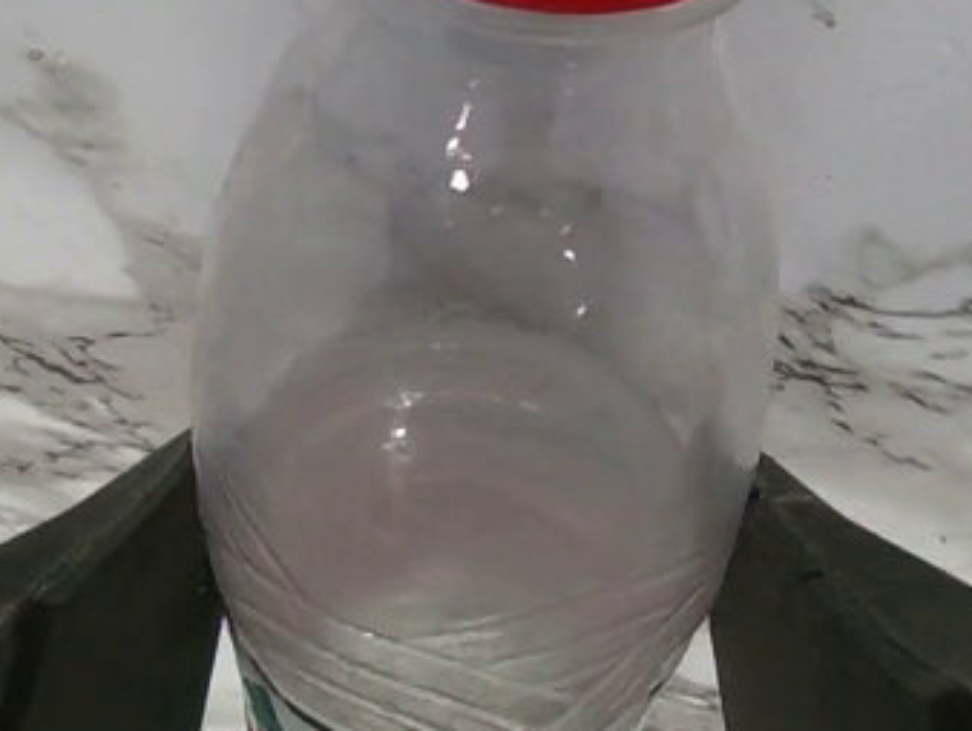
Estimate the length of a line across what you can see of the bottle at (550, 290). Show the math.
Physical size ≈ 8.6 cm
Edge pixels: (204, 278), (773, 299)
Size in pixels = √((773 − 204)² + (299 − 278)²) = 569 px
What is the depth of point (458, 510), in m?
0.122
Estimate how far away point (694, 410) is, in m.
0.161
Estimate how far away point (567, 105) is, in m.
0.136
